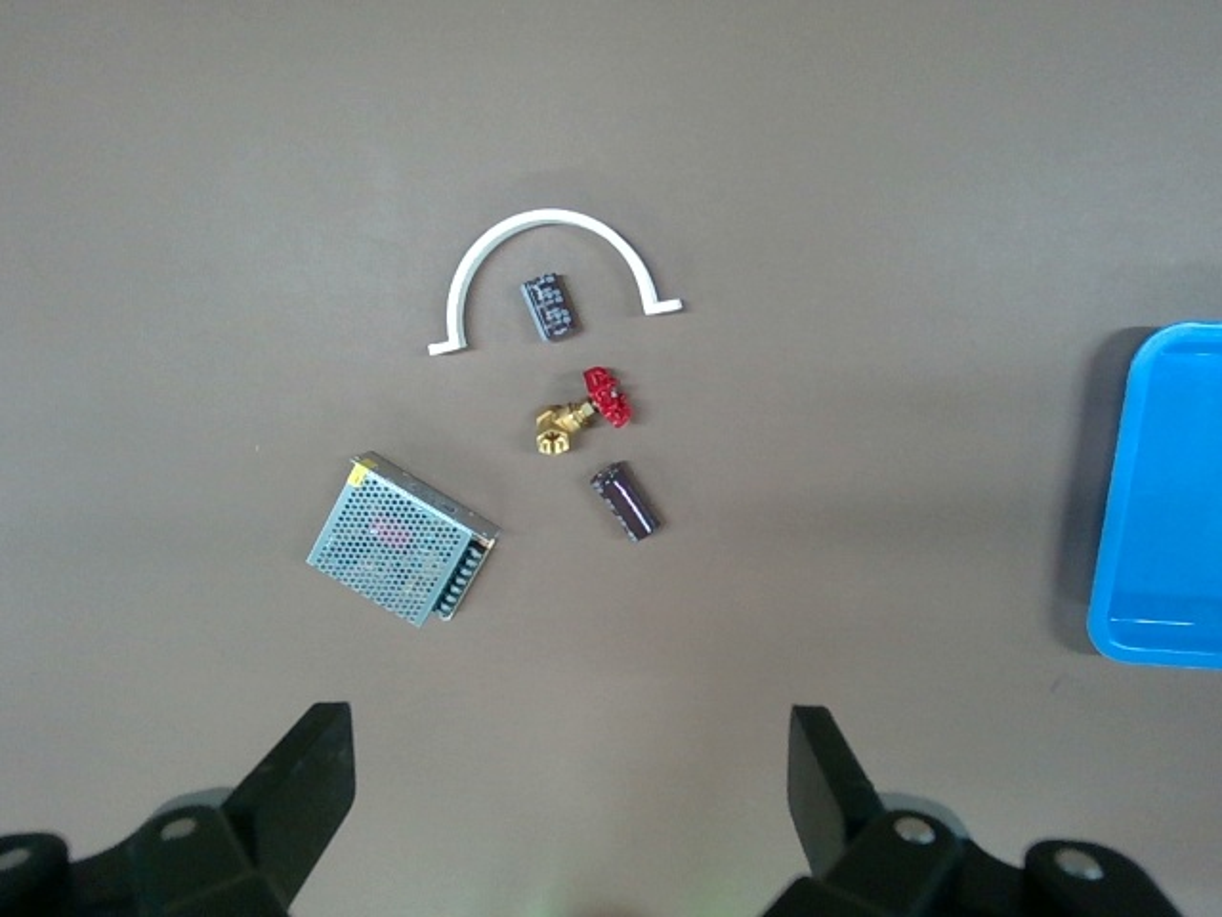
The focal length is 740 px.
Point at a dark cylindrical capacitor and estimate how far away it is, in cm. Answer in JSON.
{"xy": [627, 501], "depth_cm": 59.4}
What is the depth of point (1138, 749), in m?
0.622
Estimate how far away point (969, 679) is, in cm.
62.3
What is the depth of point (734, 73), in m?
0.545
